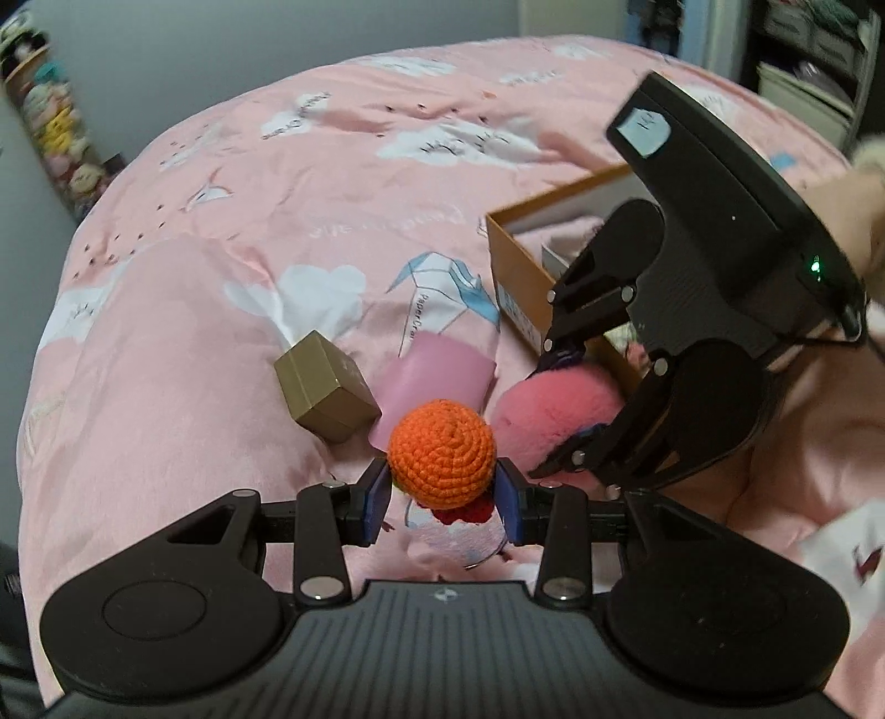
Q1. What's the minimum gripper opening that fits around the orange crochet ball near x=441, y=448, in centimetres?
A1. 4.0

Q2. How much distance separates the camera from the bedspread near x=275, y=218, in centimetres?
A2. 46.7

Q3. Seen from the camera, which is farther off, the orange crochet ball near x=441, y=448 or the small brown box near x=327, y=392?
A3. small brown box

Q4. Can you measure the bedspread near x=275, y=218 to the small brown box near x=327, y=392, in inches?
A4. 12.5

